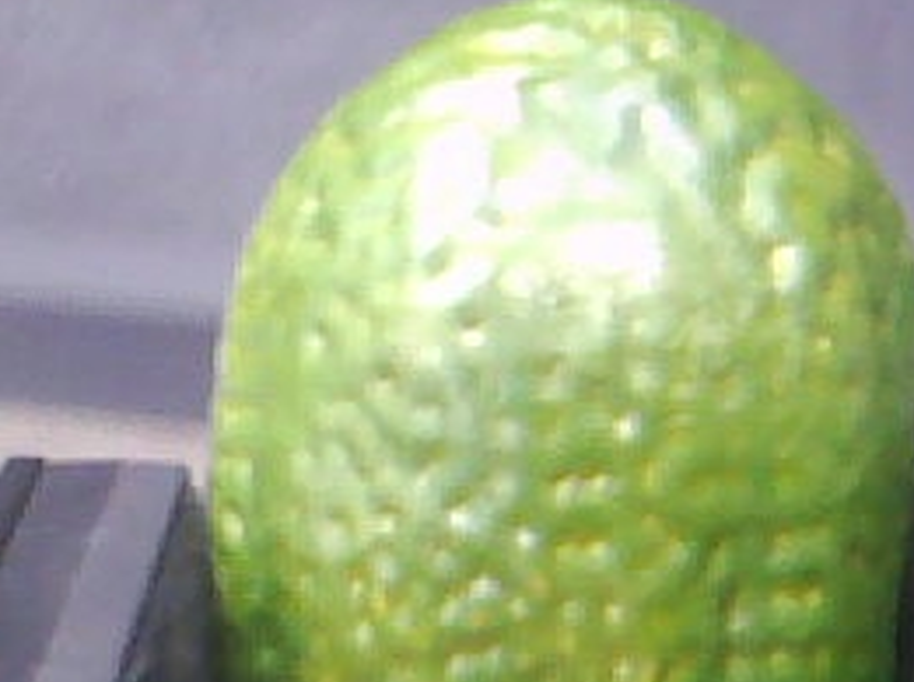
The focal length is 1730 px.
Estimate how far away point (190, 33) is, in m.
0.672
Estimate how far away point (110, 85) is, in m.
0.667
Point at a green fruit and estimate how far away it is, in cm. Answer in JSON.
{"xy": [569, 407], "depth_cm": 10.4}
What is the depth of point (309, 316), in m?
0.113
